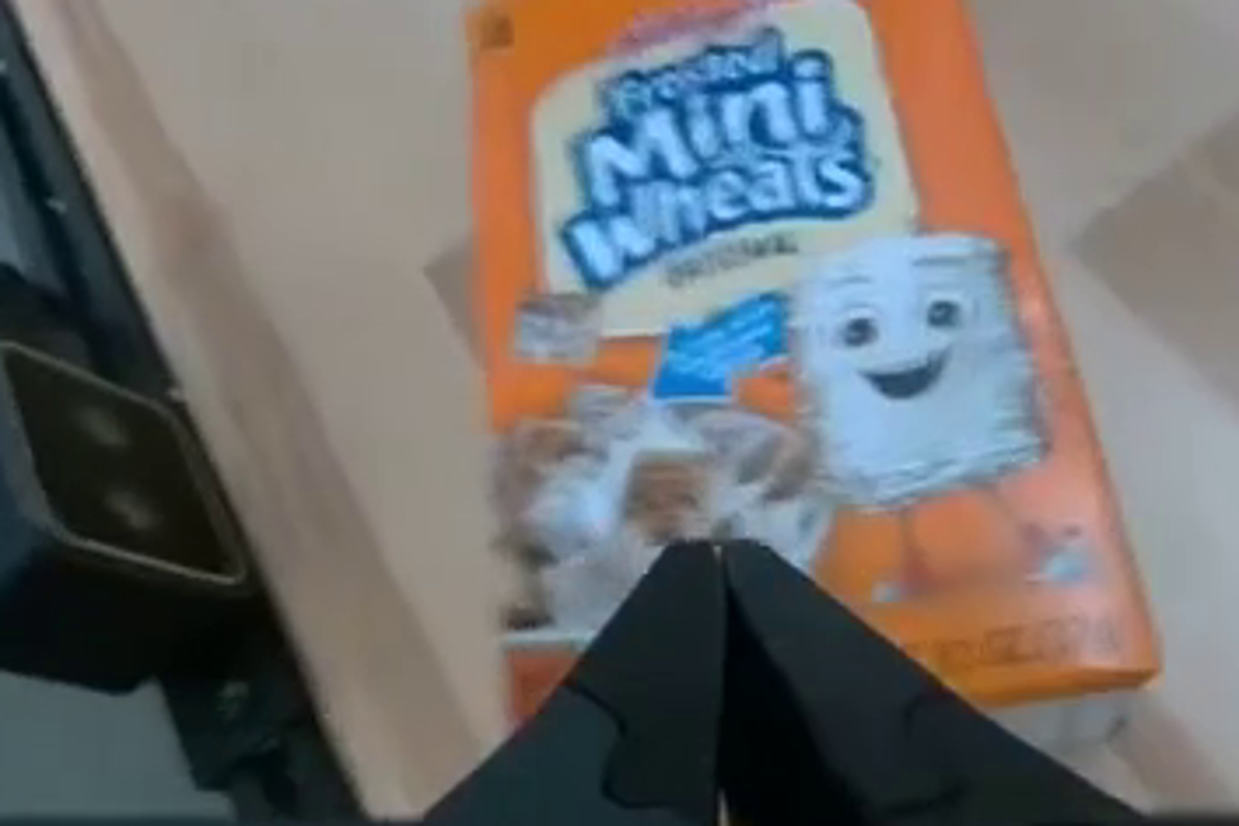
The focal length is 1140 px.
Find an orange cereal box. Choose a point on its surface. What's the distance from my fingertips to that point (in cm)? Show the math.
Where the fingertips would meet: at (708, 589), depth ≈ 10.9 cm
Orange cereal box: at (782, 362), depth ≈ 12.5 cm
Forward = object depth - fingertip depth = 12.5 - 10.9 = 1.6 cm
Right of the fingertips ≈ 1.0 cm
Down from the fingertips ≈ -2.2 cm
Total distance = sqrt(forward^2 + right^2 + down^2) = sqrt(1.6^2 + 1.0^2 + (-2.2)^2) = 2.9 cm
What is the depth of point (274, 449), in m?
0.220
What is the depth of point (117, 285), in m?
0.252
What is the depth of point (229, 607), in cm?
18.8
